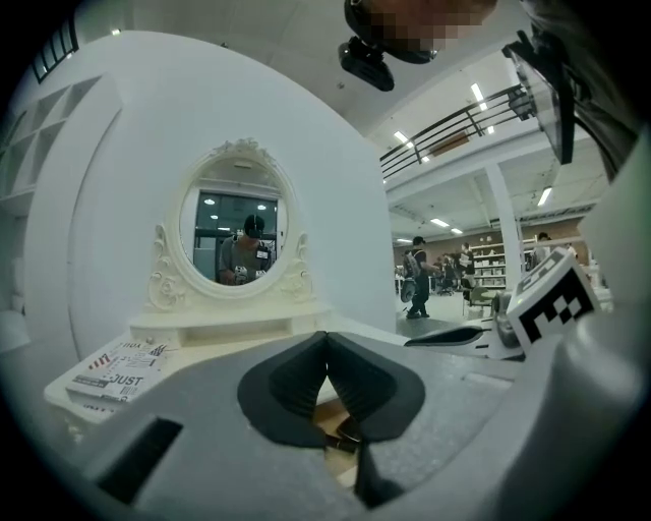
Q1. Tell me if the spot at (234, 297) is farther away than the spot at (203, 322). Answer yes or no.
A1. yes

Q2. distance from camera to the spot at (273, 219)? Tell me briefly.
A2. The spot at (273, 219) is at a depth of 0.687 m.

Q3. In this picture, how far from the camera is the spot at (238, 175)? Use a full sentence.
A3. The distance between the lens and the spot at (238, 175) is 0.593 m.

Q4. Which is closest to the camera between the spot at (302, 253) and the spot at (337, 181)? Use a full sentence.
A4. The nearer to the camera, of the spot at (302, 253) and the spot at (337, 181), is the spot at (302, 253).

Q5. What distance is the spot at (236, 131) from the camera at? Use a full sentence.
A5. The spot at (236, 131) appears at a camera distance of 0.549 m.

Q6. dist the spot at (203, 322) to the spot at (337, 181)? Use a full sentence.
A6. The spot at (203, 322) and the spot at (337, 181) sit about 0.948 m from each other.

